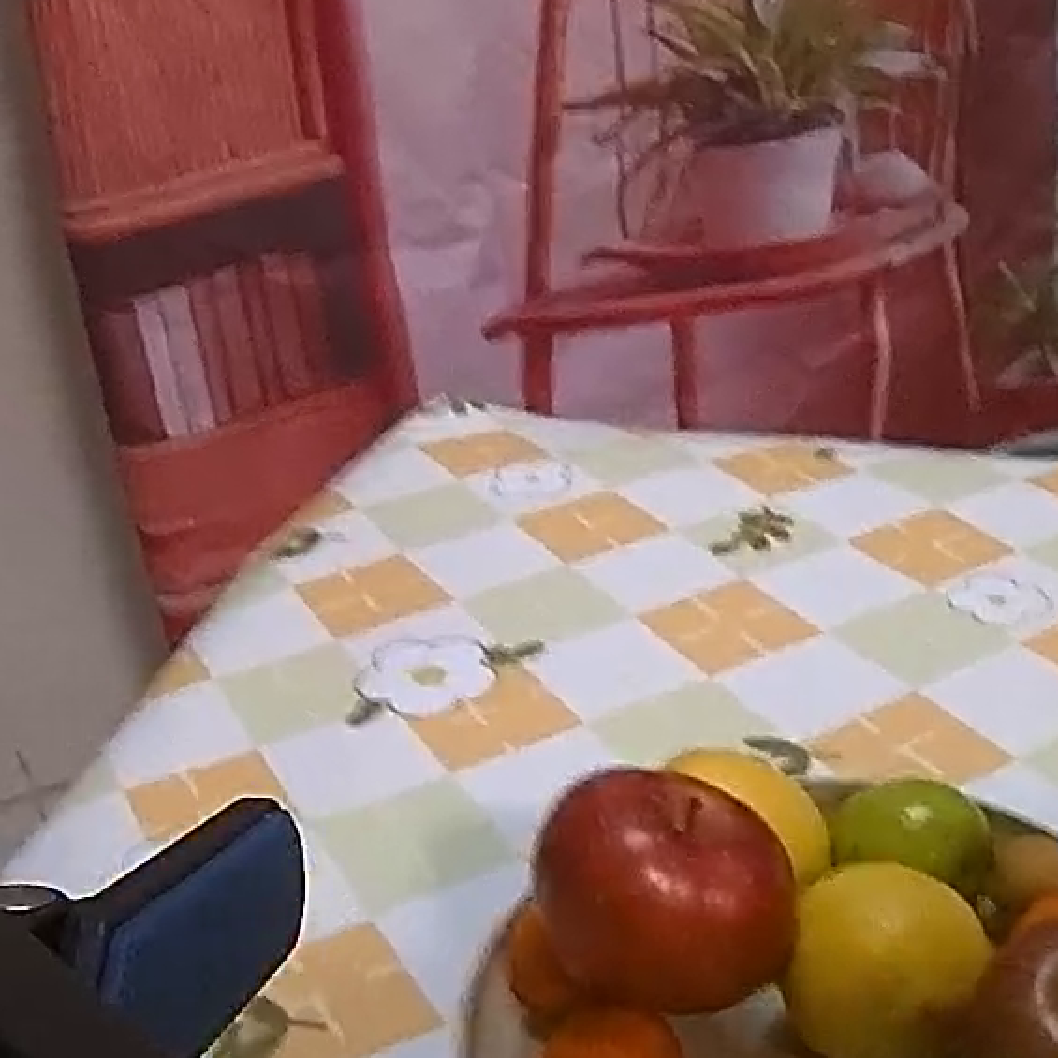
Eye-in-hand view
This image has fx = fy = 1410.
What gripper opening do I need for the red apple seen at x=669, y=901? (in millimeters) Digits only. 64
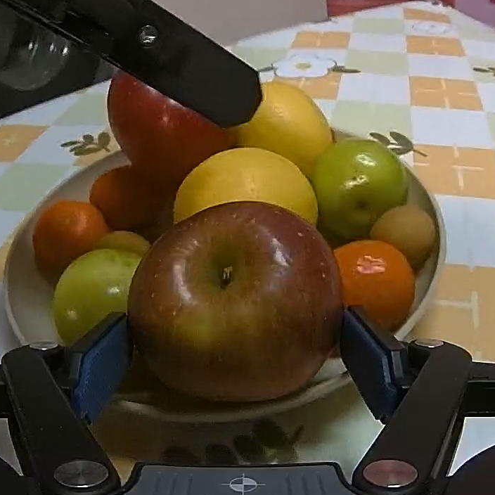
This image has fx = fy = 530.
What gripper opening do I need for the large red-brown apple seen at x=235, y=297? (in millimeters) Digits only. 55
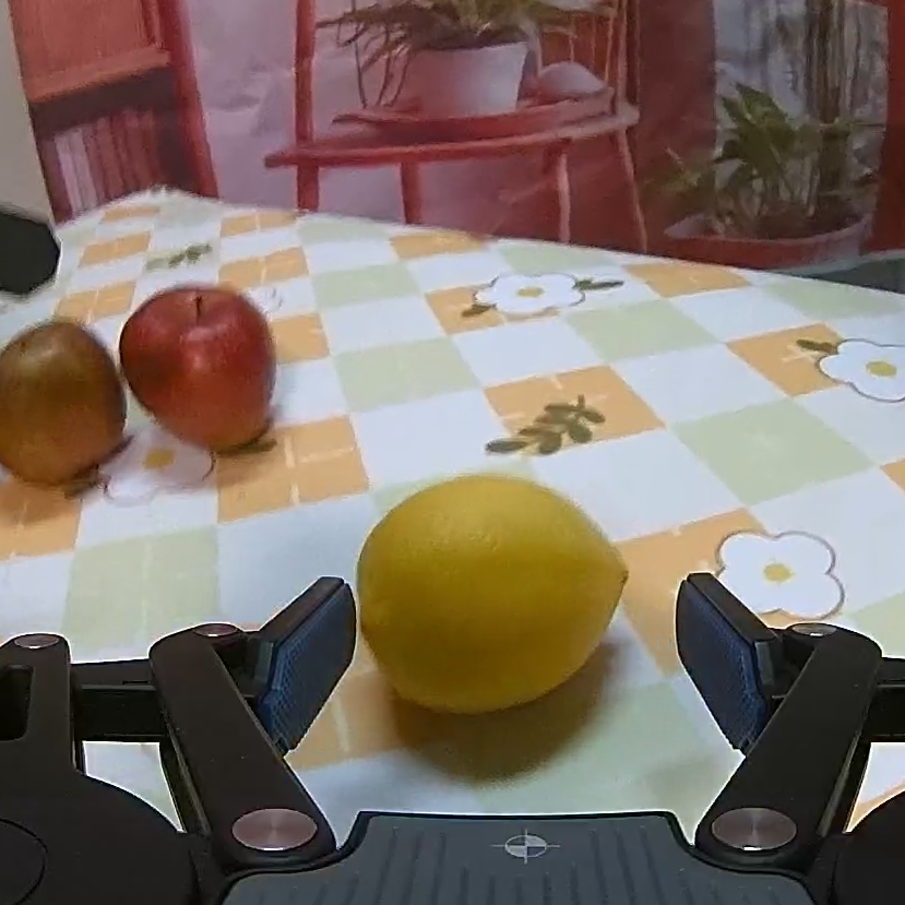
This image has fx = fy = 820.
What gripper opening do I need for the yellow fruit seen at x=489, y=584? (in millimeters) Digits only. 50
